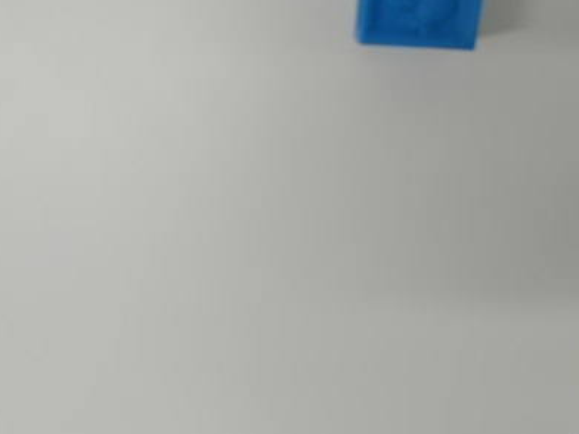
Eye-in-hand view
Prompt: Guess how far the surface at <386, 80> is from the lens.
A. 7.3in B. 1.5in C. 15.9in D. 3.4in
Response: C

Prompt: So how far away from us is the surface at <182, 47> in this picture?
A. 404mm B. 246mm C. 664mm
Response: A

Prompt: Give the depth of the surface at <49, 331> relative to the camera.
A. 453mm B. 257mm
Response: A

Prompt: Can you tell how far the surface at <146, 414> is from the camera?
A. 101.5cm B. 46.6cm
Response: B

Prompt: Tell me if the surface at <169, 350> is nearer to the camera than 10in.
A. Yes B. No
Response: B

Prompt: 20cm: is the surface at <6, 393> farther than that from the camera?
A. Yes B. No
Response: A

